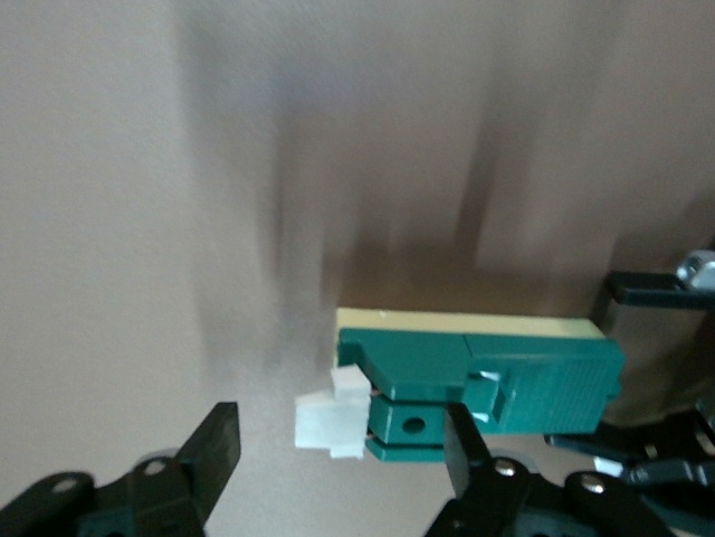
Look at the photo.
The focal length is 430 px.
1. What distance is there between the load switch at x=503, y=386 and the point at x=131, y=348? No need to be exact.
approximately 0.16 m
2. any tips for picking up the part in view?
Grip it by its solid body and avoid squeezing or pulling on the small piece sticking out at its left end.
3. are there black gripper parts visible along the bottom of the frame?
Yes, black gripper parts show along the bottom edge.
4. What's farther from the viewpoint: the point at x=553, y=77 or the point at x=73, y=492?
the point at x=553, y=77
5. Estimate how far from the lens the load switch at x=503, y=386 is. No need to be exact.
approximately 0.17 m
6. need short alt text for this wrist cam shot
A green plastic component with a white piece at its left end sits near black gripper parts against a plain greyish surface.
